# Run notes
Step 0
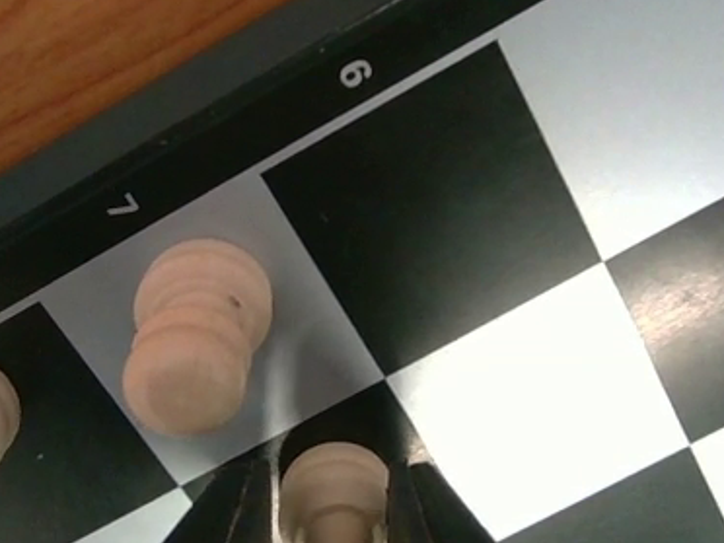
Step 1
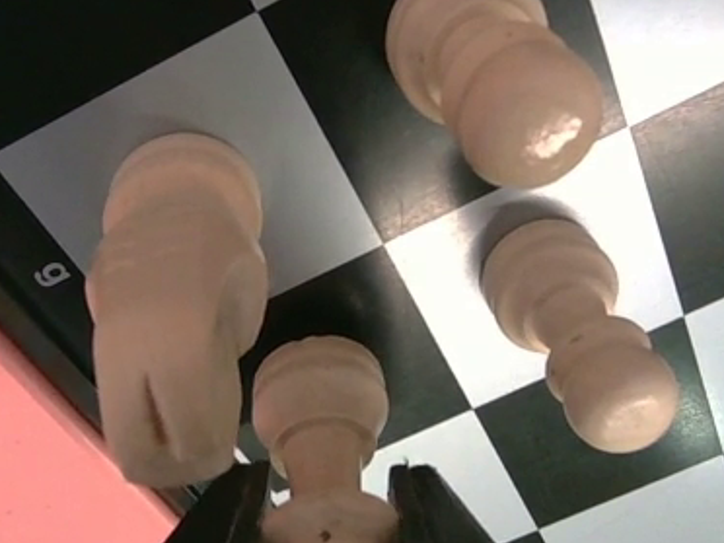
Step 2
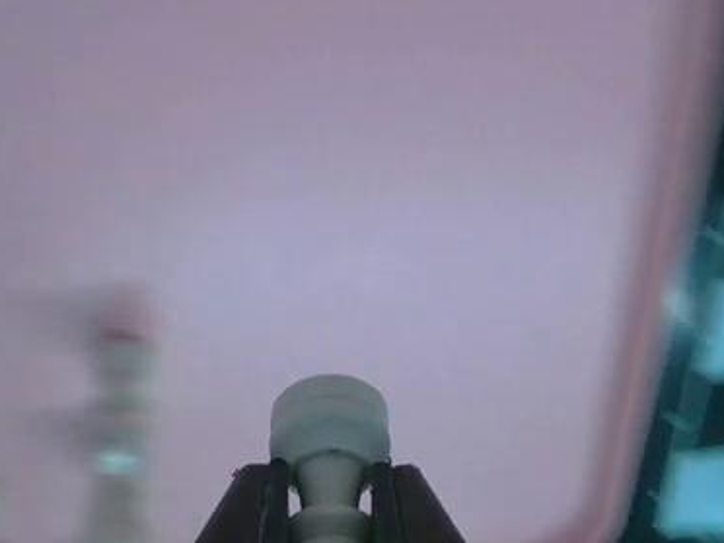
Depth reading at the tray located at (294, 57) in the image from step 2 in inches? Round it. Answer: 7 inches
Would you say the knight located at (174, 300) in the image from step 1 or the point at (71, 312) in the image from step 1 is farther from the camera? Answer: the point at (71, 312) in the image from step 1
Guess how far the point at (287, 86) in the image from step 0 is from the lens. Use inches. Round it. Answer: 3 inches
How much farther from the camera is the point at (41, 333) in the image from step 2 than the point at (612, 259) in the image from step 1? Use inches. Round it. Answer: 4 inches
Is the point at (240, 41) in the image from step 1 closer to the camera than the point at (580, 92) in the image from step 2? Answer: yes
